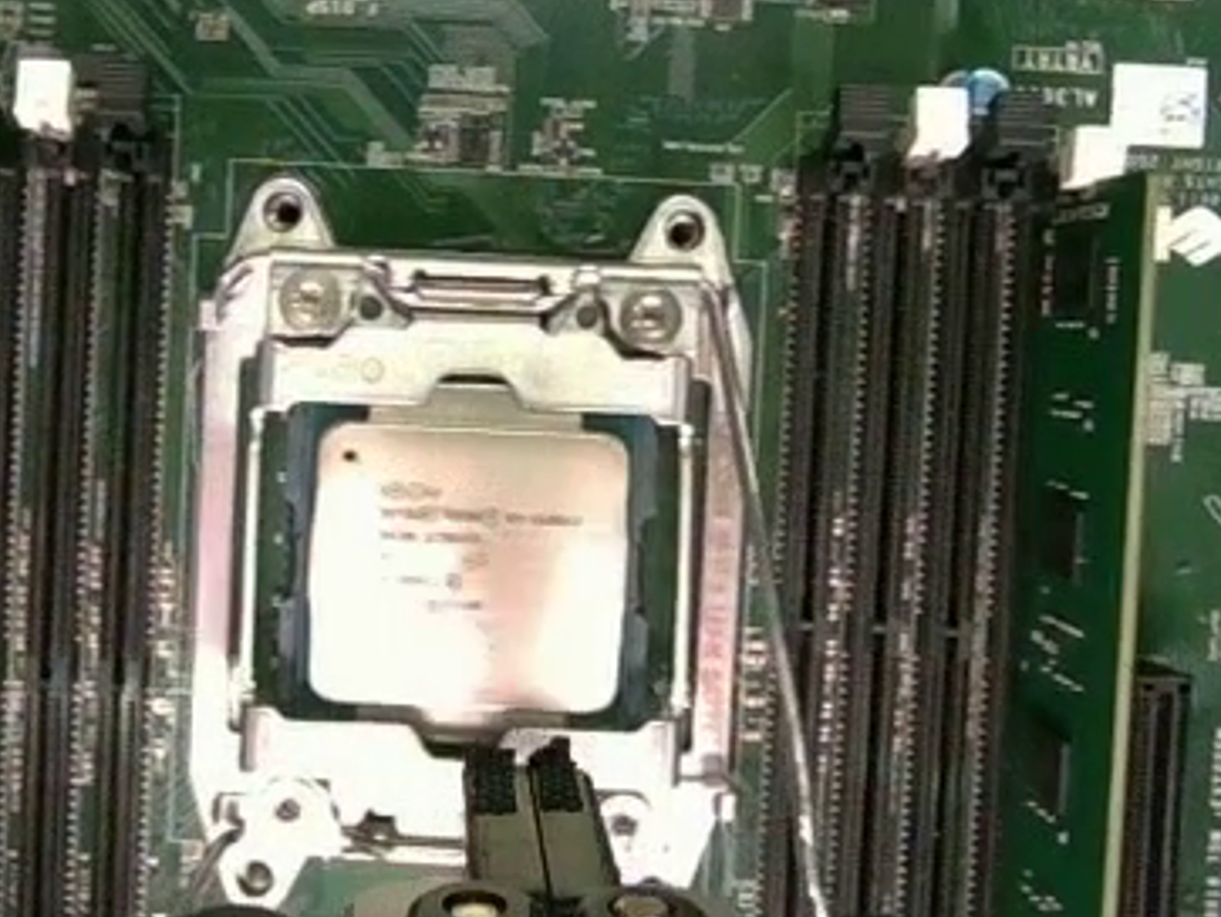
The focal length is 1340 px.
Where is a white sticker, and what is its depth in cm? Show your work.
Pixel: (1161, 102)
Edge pixels: (1114, 104), (1205, 104)
Size in the image = 1205 − 1114 = 91 px
Actual size ≈ 1.3 cm
Depth = focal length × actual size / size in the image = 1340 × 1.3 / 91 = 19.1 cm
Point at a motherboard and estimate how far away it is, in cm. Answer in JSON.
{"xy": [713, 163], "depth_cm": 19.0}
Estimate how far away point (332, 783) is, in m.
0.186
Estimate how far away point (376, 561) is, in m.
0.182
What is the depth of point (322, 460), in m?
0.182
